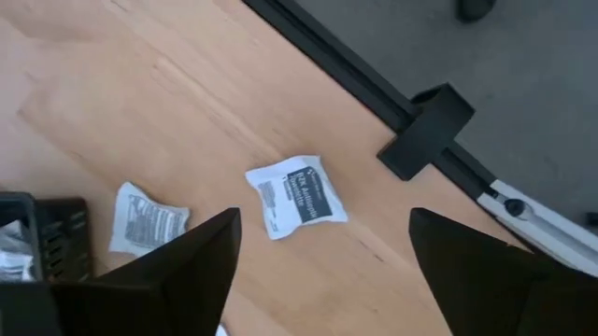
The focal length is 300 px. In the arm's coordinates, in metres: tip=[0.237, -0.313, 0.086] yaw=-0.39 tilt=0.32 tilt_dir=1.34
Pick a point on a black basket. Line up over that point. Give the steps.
Black basket: at (52, 217)
Where the gripper would land: (325, 196)
Offset right in the image ≈ -0.149 m
Offset up in the image ≈ -0.008 m
Image right, in the arm's axes = (cos(yaw), sin(yaw)) = (cos(-0.39), sin(-0.39)) = (0.925, -0.380)
Image up, in the arm's axes = (-sin(yaw), cos(yaw)) = (0.380, 0.925)
Move = offset right · image right + offset up · image up = -0.149 · (0.925, -0.380) + (-0.008) · (0.380, 0.925) = (-0.141, 0.049) m
New position = tip + move = (0.237, -0.313) + (-0.141, 0.049) = (0.096, -0.264) m
Distance to move = √((-0.141)² + 0.049²) = 0.149 m
Lined up already (within 0.02 m)? 0.149 ≥ 0.02, so no
